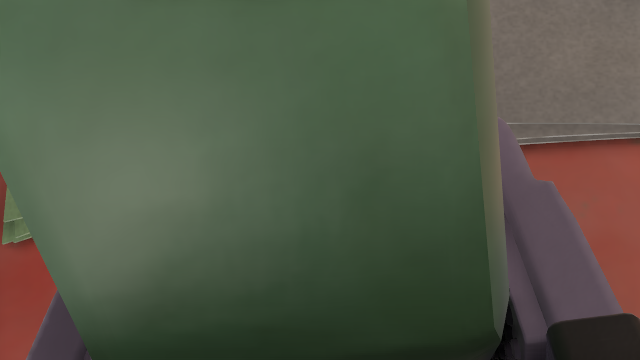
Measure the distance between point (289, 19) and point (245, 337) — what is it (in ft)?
0.13

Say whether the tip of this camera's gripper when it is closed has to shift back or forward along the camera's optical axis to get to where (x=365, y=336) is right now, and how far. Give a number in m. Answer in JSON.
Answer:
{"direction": "back", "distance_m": 0.060}

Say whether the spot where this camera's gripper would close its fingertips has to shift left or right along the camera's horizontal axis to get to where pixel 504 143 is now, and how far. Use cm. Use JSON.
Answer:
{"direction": "right", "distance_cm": 3.3}

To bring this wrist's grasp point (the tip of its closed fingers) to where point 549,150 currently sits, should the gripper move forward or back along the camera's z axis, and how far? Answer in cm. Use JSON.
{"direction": "forward", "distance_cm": 13.8}

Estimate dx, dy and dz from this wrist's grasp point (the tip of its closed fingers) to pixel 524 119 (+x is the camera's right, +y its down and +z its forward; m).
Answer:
(0.093, -0.035, 0.139)

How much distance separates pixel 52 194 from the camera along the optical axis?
6.4cm

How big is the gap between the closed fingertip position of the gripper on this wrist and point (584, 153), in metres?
0.18

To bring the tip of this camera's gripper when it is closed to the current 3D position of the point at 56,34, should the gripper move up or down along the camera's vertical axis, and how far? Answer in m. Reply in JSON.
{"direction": "up", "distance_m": 0.021}

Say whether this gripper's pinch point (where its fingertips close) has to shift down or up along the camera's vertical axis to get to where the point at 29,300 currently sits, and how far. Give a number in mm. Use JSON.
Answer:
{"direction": "down", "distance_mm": 51}

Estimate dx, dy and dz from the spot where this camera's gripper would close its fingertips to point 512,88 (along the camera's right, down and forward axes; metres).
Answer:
(0.090, -0.050, 0.147)

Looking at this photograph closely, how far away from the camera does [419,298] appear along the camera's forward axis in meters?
0.07

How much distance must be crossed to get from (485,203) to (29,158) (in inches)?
1.93

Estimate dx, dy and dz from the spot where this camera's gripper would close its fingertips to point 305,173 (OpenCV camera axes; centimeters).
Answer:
(-0.2, -0.8, -7.0)

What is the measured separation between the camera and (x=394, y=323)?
70mm

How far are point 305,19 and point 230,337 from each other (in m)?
0.04

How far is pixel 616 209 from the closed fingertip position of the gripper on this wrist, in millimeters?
176

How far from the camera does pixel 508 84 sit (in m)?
0.28

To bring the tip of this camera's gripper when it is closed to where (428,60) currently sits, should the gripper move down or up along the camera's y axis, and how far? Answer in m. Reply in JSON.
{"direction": "up", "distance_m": 0.019}

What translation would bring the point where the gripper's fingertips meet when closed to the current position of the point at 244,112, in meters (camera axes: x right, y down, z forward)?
(-0.008, -0.014, -0.072)

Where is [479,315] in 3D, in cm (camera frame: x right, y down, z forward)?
(1.9, 1.6, 7.0)
